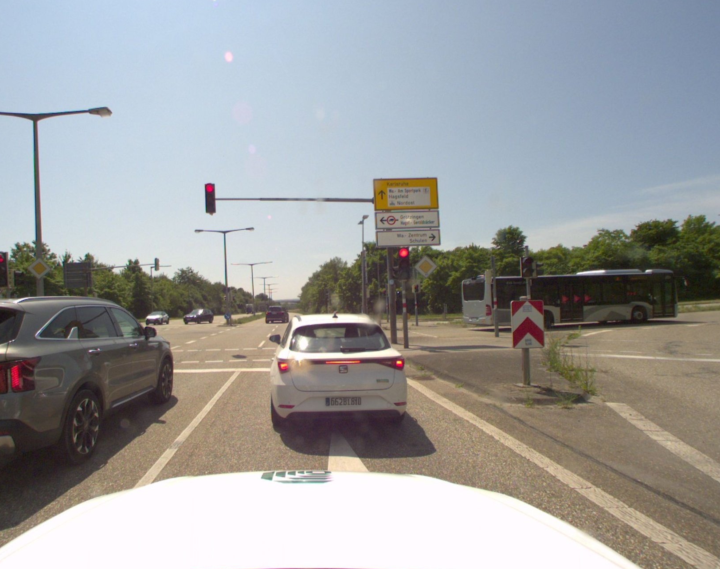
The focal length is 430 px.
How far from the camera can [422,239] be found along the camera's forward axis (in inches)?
700

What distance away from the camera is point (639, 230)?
71.8m

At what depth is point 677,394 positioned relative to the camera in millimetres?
7464

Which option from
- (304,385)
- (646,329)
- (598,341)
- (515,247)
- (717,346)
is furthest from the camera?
(515,247)

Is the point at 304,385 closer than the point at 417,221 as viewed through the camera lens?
Yes

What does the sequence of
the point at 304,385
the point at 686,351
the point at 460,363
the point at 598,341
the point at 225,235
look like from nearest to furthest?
the point at 304,385 < the point at 460,363 < the point at 686,351 < the point at 598,341 < the point at 225,235

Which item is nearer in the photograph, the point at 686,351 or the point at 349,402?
the point at 349,402

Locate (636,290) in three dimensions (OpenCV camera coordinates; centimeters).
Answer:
(1526, 45, 2752)

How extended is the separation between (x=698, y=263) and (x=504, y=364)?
6727cm

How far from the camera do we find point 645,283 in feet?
88.2

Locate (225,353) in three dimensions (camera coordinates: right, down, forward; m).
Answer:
(-4.80, 2.37, 14.39)

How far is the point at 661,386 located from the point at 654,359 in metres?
4.36

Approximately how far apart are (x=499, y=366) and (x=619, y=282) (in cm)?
2007

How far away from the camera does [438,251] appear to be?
227ft

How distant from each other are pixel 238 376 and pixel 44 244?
213ft

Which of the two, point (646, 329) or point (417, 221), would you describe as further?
point (646, 329)

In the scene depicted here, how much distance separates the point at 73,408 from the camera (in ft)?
12.4

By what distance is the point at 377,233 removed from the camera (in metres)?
17.4

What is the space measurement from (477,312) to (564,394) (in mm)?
17186

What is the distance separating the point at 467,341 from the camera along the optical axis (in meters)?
17.6

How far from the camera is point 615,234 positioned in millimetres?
64978

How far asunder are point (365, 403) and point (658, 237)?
7848 cm

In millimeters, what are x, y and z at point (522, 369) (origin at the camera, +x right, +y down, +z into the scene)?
(3183, 1739, 9419)
